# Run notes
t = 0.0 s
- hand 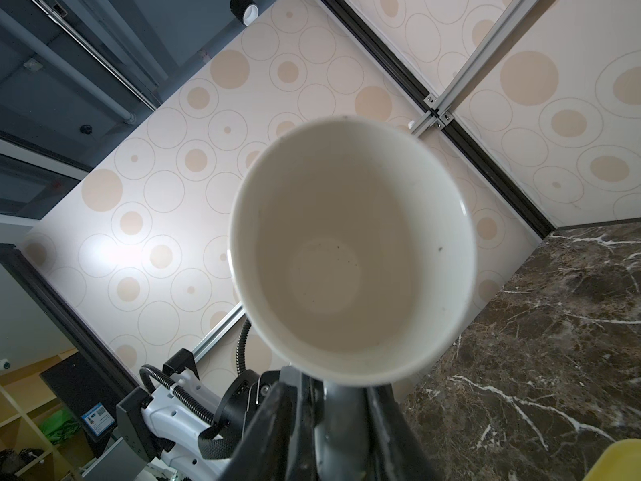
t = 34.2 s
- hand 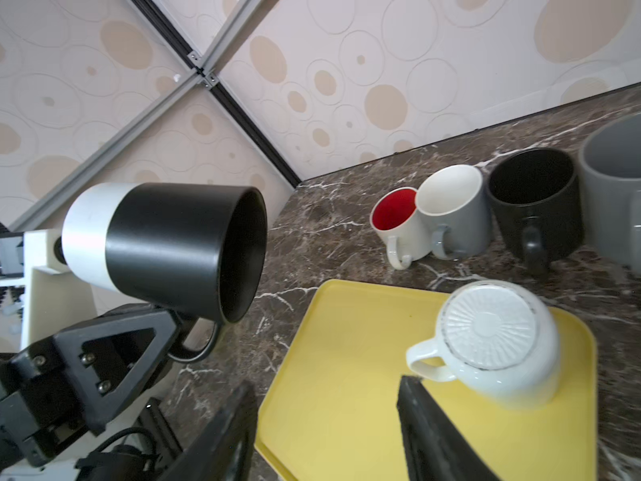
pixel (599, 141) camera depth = 23.8 cm.
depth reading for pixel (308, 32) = 58.2 cm.
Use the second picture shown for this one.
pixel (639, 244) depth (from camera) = 19.6 cm.
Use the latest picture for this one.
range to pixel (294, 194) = 90.9 cm.
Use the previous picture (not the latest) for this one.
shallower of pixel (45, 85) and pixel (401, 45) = Pixel (401, 45).
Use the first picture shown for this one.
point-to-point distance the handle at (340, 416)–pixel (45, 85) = 324.8 cm.
